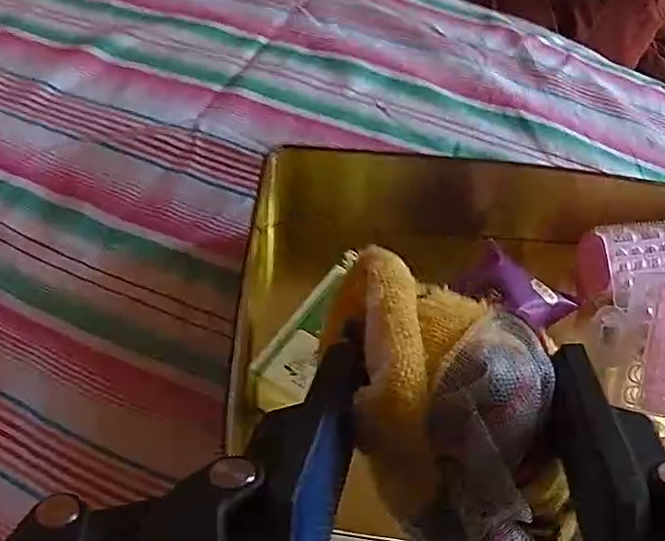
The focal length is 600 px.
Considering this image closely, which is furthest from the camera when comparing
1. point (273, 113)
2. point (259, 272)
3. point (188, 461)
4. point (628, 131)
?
point (628, 131)

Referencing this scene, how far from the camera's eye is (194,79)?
35.7cm

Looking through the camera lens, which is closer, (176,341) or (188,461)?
(188,461)

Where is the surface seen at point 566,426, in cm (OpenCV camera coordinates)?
(3.9, 2.8, 9.6)

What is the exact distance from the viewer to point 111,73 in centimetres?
35.2

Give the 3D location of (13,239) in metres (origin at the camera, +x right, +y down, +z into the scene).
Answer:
(-0.162, -0.010, 0.271)

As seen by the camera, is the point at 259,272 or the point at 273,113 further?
the point at 273,113

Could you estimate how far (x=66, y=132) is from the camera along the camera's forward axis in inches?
12.53

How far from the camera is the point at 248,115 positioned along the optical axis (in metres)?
0.344

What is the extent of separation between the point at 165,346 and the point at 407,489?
17.0cm

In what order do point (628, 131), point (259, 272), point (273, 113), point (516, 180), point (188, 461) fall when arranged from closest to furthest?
point (188, 461), point (259, 272), point (516, 180), point (273, 113), point (628, 131)

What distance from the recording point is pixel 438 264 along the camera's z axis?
0.961ft

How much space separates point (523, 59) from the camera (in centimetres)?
41.6

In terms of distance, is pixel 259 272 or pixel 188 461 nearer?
pixel 188 461

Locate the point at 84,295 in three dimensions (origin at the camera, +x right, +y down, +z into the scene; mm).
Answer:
(-115, 14, 260)

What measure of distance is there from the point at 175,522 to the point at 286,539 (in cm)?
1.5

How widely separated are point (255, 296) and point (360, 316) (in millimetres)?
123

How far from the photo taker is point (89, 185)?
298mm

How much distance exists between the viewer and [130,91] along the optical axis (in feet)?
1.130

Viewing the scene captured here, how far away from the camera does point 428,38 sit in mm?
416

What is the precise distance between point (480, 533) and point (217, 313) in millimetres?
182

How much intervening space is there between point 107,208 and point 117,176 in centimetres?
2.2

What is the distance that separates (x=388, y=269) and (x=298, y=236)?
0.564 ft
